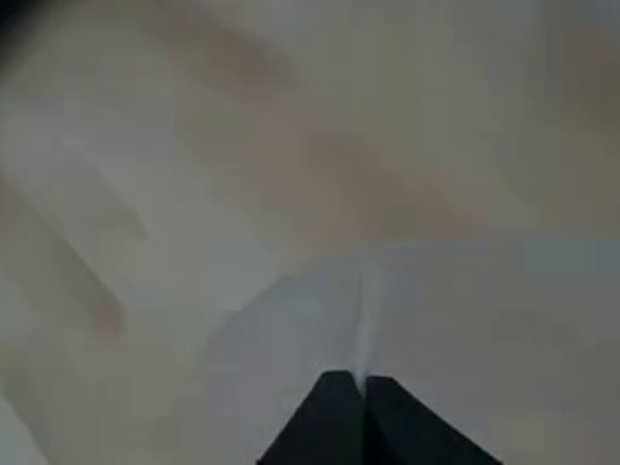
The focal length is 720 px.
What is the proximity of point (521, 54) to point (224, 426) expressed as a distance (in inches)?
9.34

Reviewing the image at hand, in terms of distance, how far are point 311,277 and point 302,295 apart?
0.010 meters

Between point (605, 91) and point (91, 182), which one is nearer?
point (605, 91)

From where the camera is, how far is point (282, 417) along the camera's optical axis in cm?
33.0

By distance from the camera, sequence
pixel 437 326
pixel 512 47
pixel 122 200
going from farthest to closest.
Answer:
pixel 122 200 → pixel 512 47 → pixel 437 326

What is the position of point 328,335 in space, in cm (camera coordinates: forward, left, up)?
(34.0, -0.9, -5.0)

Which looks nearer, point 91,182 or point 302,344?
point 302,344

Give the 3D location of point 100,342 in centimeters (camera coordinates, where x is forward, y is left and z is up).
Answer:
(39.5, 11.8, -6.2)

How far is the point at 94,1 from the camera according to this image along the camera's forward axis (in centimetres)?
55.0

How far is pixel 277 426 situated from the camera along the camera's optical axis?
0.329 meters

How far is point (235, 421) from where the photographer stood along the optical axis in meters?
0.338

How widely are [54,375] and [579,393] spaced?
278 mm

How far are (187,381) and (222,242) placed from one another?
79 millimetres

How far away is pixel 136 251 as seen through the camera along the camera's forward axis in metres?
0.415

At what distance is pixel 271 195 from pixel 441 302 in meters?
0.118

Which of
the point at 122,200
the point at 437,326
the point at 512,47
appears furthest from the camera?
the point at 122,200

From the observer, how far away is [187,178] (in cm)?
42.6

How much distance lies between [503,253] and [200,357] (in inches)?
6.23

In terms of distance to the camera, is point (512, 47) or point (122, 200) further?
point (122, 200)

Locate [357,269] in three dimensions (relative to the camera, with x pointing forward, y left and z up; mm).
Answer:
(351, -23, -18)

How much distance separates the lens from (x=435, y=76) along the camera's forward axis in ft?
1.268

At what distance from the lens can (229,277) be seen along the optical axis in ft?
1.244

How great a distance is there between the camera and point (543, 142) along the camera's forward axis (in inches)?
13.52
